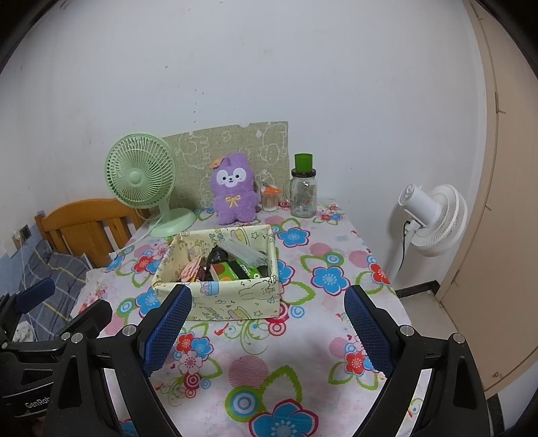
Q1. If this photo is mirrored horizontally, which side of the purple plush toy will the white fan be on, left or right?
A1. left

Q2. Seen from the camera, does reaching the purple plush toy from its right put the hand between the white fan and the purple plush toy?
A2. yes

